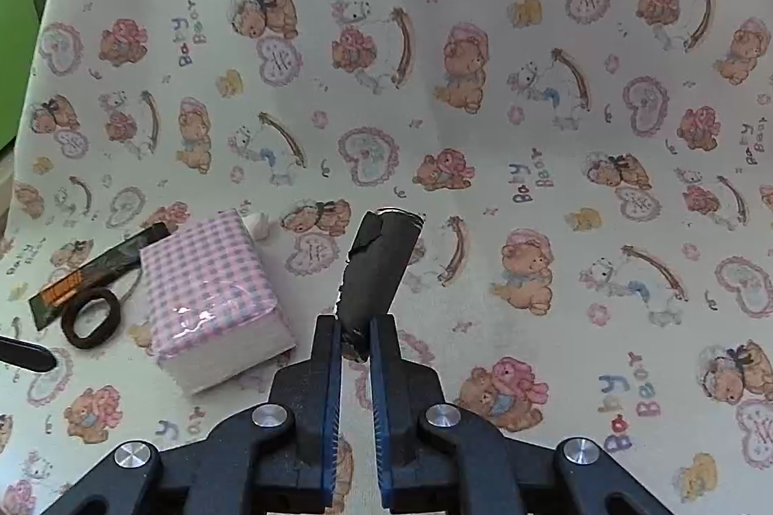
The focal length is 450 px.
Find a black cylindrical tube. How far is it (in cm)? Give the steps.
Position in the image: (379, 265)
Edge pixels: (344, 267), (397, 288)
Size in the image = sqrt((397 - 344)**2 + (288 - 267)**2) = 57 px
True size ~ 1.7 cm
Distance = focal length * true size / size in the image = 450 * 1.7 / 57 = 13.4 cm
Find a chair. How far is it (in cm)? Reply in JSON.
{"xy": [500, 85], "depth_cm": 21.9}
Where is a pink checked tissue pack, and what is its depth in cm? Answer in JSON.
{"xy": [217, 296], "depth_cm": 16.0}
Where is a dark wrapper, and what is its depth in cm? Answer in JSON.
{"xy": [99, 272], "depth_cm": 22.0}
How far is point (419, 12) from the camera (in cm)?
20.3
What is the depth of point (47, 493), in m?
0.124
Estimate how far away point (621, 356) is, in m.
0.138
